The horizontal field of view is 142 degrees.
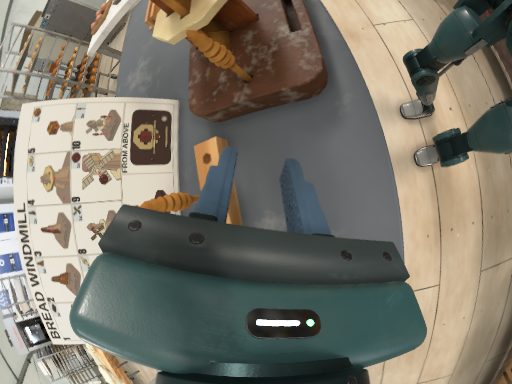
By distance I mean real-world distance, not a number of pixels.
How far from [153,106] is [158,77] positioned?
123mm

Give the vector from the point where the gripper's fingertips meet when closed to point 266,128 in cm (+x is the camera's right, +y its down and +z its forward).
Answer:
(1.1, -6.1, 10.5)

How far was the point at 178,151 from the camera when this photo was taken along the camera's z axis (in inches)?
12.95

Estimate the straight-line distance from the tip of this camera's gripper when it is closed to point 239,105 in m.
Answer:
0.122

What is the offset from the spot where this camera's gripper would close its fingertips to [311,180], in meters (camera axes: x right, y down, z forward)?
(0.062, 0.007, 0.082)

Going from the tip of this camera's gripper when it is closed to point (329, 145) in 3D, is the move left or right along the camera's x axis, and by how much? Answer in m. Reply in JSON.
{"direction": "right", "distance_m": 0.082}

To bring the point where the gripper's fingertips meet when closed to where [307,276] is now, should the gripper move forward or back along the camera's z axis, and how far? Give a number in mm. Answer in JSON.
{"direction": "back", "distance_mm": 95}

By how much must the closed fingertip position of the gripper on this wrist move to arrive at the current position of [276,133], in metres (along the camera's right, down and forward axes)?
(0.023, -0.053, 0.099)

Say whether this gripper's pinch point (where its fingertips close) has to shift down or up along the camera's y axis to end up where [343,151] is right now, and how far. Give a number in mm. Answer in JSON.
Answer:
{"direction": "up", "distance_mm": 25}

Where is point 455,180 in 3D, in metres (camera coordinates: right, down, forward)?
(1.033, -0.060, 0.711)

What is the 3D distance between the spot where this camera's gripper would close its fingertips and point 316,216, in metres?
0.068

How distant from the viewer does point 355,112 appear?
0.675 feet

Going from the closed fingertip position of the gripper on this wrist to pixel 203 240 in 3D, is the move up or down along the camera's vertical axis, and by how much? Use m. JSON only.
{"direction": "down", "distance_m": 0.035}

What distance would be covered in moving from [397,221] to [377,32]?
4.298ft

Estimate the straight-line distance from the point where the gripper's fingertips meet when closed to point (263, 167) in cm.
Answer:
11.0

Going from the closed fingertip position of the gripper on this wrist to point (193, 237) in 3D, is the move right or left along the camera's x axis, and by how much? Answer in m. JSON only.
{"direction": "left", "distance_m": 0.021}

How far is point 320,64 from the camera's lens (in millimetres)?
182

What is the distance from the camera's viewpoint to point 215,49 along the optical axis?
151 millimetres

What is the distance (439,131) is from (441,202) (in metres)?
0.369

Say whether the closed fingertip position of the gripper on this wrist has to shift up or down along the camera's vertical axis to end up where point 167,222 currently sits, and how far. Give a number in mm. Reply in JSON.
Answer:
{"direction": "down", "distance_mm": 30}
